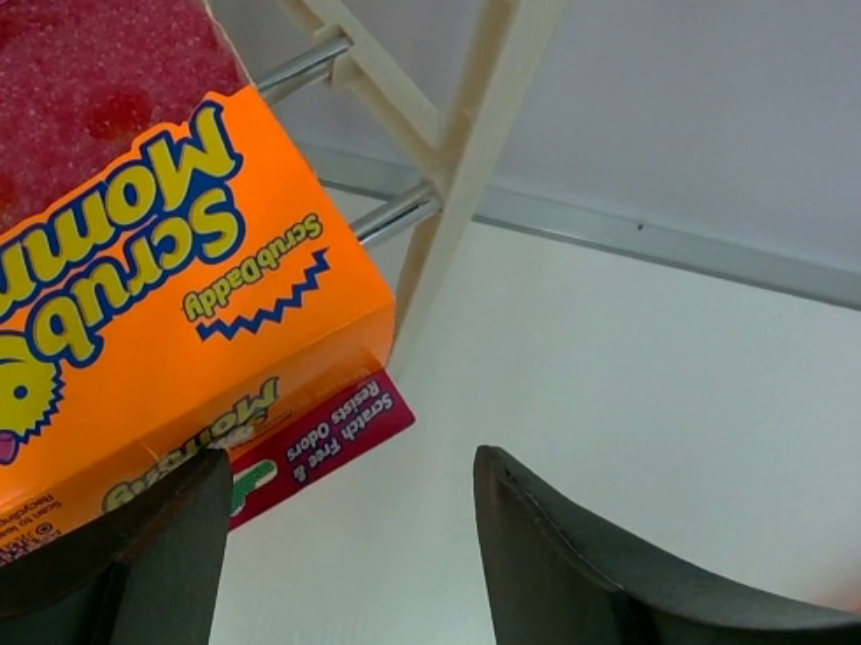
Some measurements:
<question>If you stood beside the camera facing the same way as the lens, which side is the orange pack on, left or right?
[A] right [B] left</question>
<answer>B</answer>
<question>Which side of the orange pack would you tap to send it away from the middle of the picture, right or left?
[A] right [B] left</question>
<answer>A</answer>
